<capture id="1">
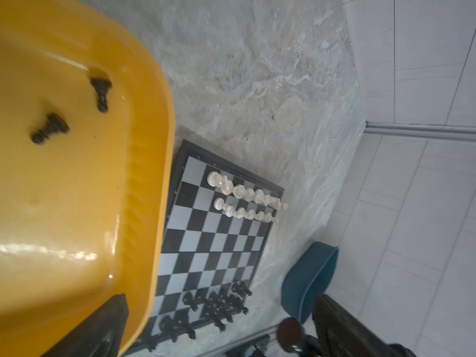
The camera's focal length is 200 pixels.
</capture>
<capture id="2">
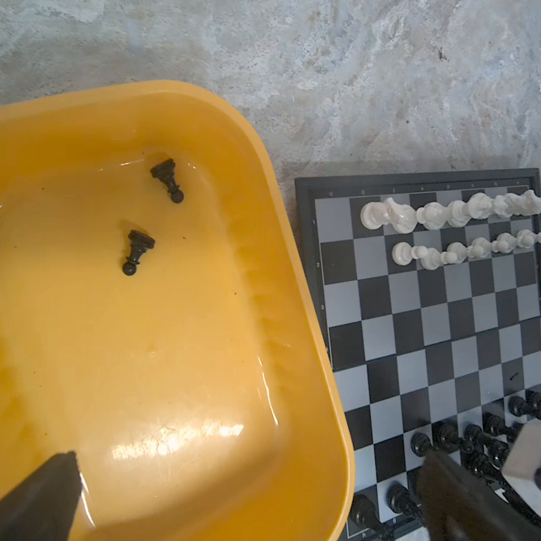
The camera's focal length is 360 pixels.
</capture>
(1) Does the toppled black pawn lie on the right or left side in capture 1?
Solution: left
